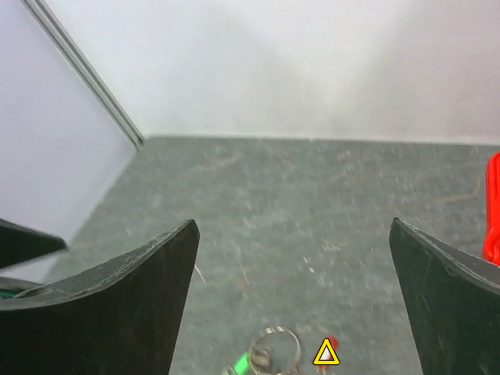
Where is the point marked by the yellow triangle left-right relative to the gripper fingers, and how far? Right: 0.047 meters.
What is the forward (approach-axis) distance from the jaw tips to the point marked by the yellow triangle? 0.053 meters.
